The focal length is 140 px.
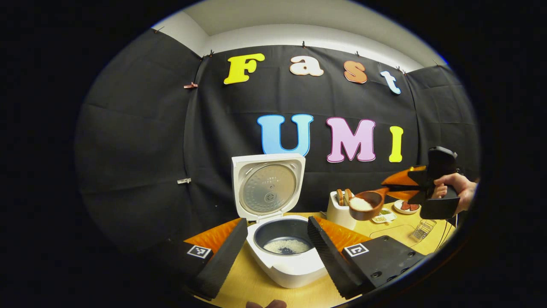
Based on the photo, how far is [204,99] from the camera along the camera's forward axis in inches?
30.96

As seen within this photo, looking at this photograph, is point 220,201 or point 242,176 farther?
point 220,201

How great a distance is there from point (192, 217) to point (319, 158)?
0.97m

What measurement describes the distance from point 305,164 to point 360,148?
0.38 meters

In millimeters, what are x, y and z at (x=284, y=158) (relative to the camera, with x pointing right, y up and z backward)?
(32, -5, -394)

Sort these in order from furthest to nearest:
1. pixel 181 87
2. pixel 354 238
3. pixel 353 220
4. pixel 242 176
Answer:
1. pixel 181 87
2. pixel 353 220
3. pixel 242 176
4. pixel 354 238

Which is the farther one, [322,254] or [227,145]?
[227,145]

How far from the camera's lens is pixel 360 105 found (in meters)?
0.72

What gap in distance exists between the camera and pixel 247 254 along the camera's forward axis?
381 millimetres

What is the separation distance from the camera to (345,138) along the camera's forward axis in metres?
0.75

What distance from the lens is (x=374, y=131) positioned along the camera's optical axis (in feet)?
2.37

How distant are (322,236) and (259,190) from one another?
32.4 cm

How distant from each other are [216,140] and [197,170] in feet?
0.88

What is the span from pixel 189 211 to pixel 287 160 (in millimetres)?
821

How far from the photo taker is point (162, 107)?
1.842ft

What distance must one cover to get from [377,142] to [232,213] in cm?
113.3

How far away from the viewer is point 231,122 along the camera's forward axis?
790 mm

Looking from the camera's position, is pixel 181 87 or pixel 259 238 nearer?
pixel 259 238

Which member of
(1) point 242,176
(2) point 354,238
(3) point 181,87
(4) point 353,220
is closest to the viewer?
(2) point 354,238

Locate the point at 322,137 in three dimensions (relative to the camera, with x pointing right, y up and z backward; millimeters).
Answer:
(290, 130, -763)

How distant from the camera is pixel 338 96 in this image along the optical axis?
28.75 inches

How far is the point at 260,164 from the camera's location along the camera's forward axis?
37.3 centimetres

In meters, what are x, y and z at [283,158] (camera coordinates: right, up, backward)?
(0.027, -0.008, -0.391)
